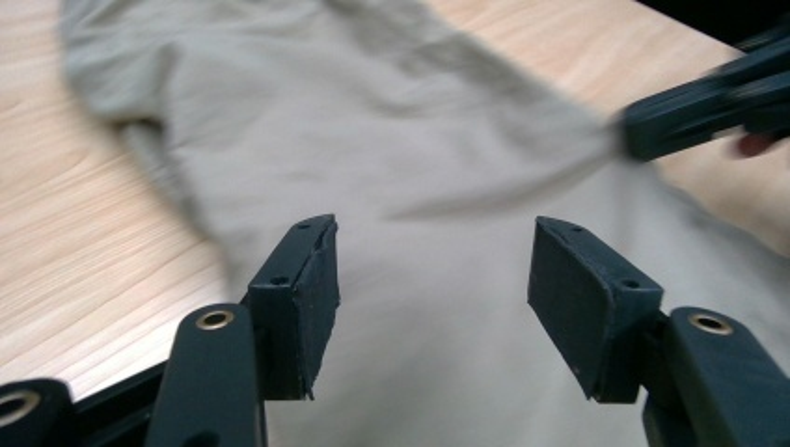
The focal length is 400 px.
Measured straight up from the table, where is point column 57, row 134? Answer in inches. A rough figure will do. 0 in
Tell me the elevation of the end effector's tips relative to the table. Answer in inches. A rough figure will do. 3 in
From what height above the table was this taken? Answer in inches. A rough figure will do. 7 in
